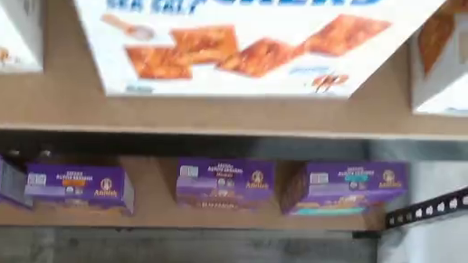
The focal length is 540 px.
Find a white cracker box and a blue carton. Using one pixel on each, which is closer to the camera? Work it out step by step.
White cracker box: at (439, 61), depth ≈ 28.4 cm
Blue carton: at (252, 30), depth ≈ 23.0 cm
Compare the depths: 23.0 < 28.4
Answer: blue carton
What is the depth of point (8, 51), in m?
0.29
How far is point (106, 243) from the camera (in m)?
1.02
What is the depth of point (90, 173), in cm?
76.4
